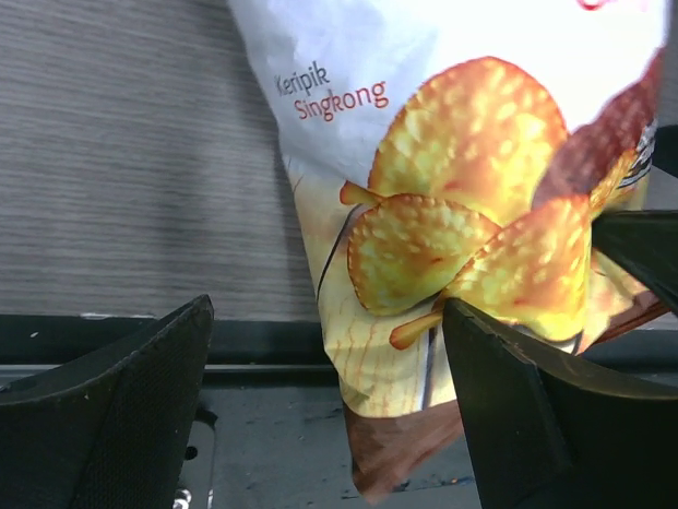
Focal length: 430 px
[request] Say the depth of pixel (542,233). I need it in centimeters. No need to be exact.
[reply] Roughly 12 cm from the viewpoint.
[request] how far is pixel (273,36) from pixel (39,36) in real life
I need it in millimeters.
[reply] My estimate is 87 mm.
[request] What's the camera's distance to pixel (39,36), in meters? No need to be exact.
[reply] Estimated at 0.14 m.
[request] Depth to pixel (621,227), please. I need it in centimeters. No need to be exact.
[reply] I'd say 15 cm.
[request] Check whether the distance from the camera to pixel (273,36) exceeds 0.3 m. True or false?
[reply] False.
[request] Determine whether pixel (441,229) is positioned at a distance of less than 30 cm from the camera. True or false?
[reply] True.
